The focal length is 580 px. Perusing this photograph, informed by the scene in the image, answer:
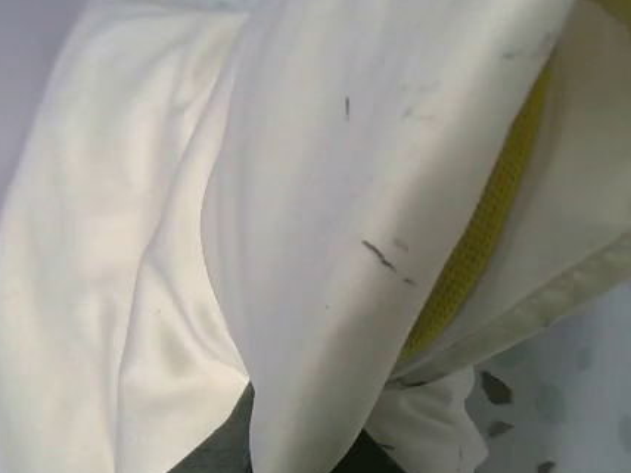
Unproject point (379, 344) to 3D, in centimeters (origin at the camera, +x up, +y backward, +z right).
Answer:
(-1.5, -7.7, 0.9)

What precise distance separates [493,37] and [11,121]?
19.14 inches

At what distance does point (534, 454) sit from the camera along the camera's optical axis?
26.2cm

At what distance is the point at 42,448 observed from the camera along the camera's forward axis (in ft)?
1.190

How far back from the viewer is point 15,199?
1.479 ft

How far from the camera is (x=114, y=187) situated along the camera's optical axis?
0.364m

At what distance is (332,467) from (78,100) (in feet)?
1.270

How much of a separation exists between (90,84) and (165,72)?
2.89 inches

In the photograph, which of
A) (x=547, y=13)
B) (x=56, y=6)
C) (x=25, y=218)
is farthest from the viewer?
(x=56, y=6)

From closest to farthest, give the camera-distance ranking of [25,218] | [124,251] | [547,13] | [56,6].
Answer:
[547,13]
[124,251]
[25,218]
[56,6]

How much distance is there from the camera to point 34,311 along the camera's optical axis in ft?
1.270

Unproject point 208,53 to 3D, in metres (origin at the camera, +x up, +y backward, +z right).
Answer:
(0.107, -0.350, -0.063)

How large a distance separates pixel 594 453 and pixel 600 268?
18.4 centimetres

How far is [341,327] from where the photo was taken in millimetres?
76

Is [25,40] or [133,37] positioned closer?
[133,37]

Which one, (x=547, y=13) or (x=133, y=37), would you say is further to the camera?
(x=133, y=37)

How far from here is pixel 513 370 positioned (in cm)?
27.7

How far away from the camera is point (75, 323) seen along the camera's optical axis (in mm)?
363

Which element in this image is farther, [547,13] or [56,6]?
[56,6]

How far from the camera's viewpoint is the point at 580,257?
106mm

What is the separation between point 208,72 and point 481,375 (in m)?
0.229

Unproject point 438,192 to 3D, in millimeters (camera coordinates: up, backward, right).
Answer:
(5, -72, 15)

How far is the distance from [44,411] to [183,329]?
0.548 feet
